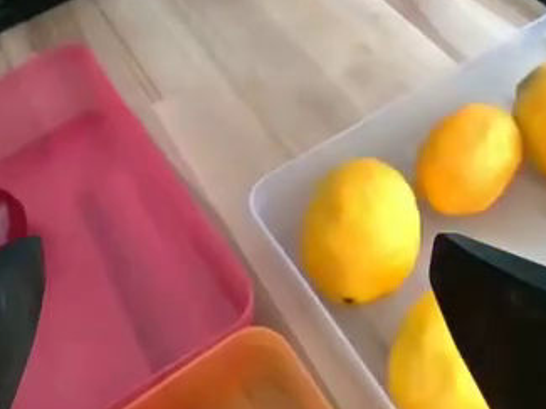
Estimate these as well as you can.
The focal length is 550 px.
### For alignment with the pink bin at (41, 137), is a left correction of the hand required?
yes

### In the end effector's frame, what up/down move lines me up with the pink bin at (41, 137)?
down by 0.080 m

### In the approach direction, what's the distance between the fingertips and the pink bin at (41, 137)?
approx. 0.334 m

